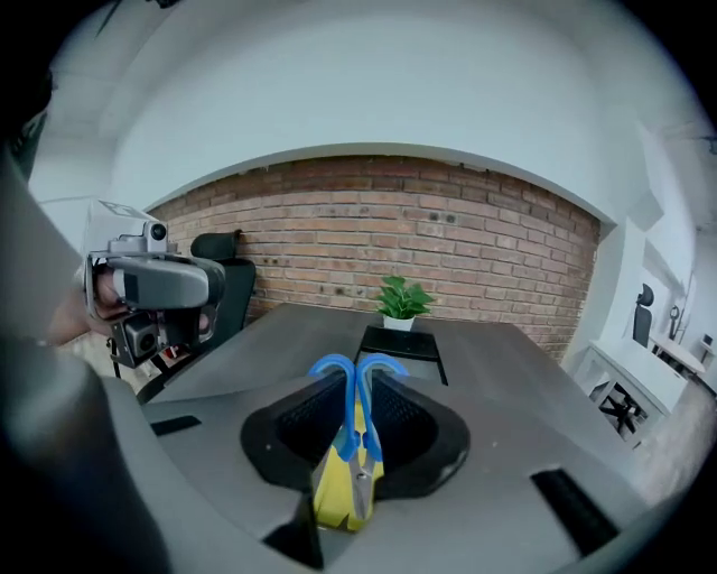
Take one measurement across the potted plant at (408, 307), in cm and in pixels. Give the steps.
Physical span ≈ 17.2 cm
Edge pixels: (377, 297), (426, 313)
Span in pixels = √((426 - 377)² + (313 - 297)²) = 52 px
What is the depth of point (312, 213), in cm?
69.6
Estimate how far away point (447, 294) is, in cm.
69.8
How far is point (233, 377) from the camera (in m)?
0.355
